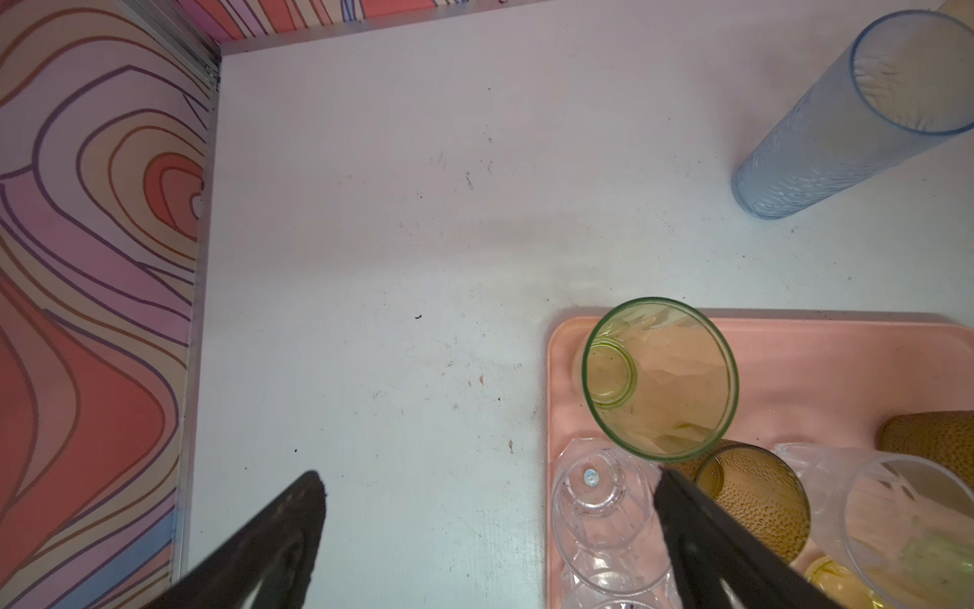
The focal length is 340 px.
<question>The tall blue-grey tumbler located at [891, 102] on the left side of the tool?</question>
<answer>No.</answer>
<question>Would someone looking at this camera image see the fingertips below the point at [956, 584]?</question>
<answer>No.</answer>
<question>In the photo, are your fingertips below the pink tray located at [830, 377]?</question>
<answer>Yes.</answer>
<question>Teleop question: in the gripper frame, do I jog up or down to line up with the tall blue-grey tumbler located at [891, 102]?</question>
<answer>up</answer>
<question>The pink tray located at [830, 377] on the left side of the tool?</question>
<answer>No.</answer>
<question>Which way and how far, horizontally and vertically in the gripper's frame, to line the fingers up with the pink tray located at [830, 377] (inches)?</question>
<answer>12.1 to the right; 4.3 down</answer>
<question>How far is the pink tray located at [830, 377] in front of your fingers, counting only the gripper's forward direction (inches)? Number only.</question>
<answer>7.0</answer>
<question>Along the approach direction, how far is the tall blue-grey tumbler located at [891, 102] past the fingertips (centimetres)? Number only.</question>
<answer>22.3</answer>
